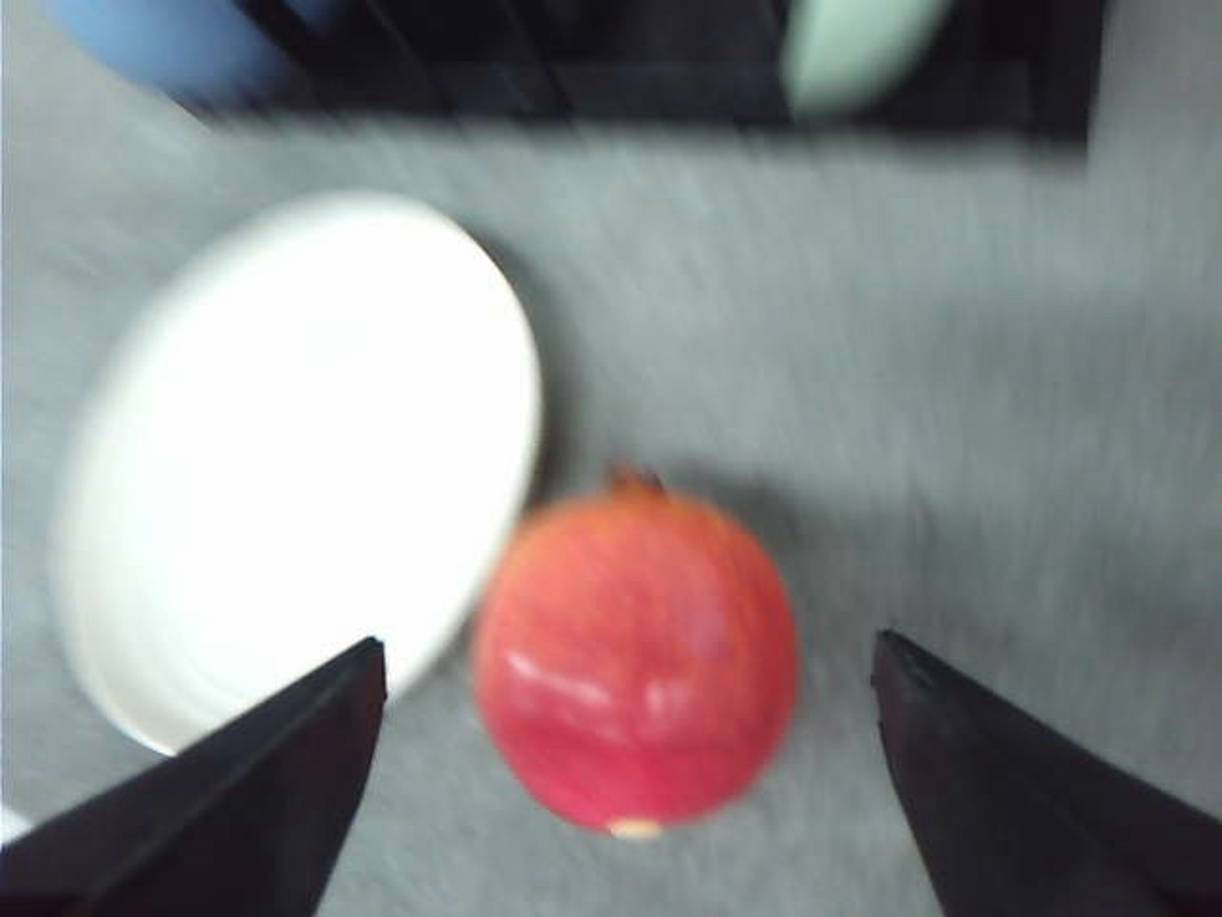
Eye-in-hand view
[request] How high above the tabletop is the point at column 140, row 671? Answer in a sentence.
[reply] Measured up from the tabletop, the point at column 140, row 671 is at 0.015 m.
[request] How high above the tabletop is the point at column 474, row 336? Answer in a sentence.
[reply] Relative to the tabletop, the height of the point at column 474, row 336 is 0.000 m.
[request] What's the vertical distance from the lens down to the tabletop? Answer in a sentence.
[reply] The camera is 0.235 m above the tabletop.
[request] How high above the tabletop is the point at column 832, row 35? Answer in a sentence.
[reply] The point at column 832, row 35 is 0.081 m above the tabletop.
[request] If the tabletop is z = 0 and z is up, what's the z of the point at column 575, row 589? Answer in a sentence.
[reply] Relative to the tabletop, the height of the point at column 575, row 589 is 0.070 m.
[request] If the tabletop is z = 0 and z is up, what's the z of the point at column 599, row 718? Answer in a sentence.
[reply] Relative to the tabletop, the height of the point at column 599, row 718 is 0.068 m.
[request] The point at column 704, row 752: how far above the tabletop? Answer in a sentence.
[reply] Measured up from the tabletop, the point at column 704, row 752 is at 0.057 m.
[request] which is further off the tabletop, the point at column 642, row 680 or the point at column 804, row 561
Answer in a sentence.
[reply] The one that's higher is the point at column 642, row 680.
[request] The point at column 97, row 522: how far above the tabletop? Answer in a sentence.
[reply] The point at column 97, row 522 is 0.016 m above the tabletop.
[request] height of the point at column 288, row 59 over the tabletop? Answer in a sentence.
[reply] Relative to the tabletop, the height of the point at column 288, row 59 is 0.031 m.
